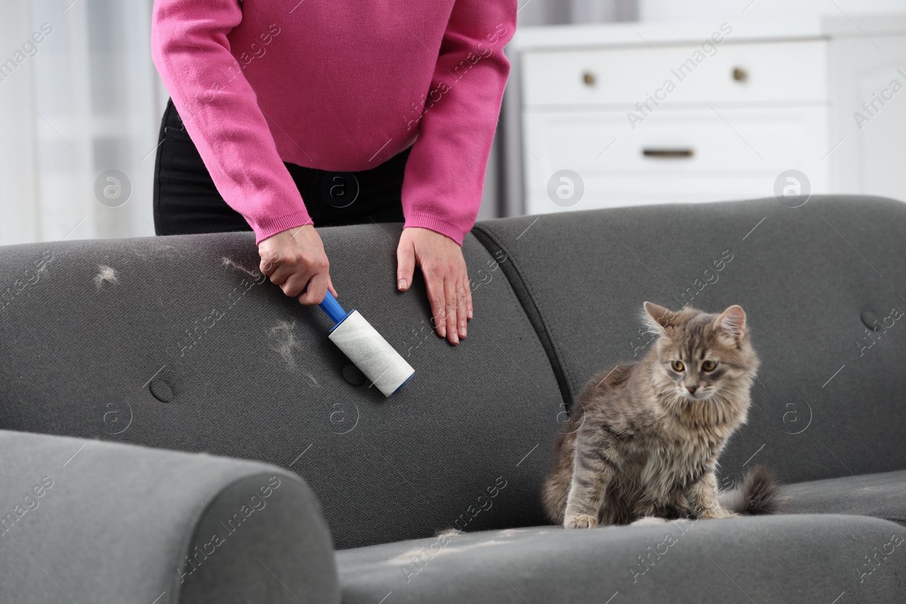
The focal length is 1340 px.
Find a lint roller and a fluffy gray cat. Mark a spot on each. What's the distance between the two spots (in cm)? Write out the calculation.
Lint roller: pixel (366, 348), depth ≈ 171.8 cm
Fluffy gray cat: pixel (661, 429), depth ≈ 163.4 cm
Offset across the image ≈ 37.7 cm
Depth offset = 171.8 - 163.4 = 8.4 cm
Distance = √(offset across the image² + depth offset²) = √(37.7² + 8.4²) = 38.6 cm
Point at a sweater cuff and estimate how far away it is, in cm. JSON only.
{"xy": [280, 225], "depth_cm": 169.3}
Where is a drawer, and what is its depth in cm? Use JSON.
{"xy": [691, 81], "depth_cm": 308.0}
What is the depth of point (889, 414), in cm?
207.1
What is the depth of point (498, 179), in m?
3.464
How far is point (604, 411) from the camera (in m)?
1.664
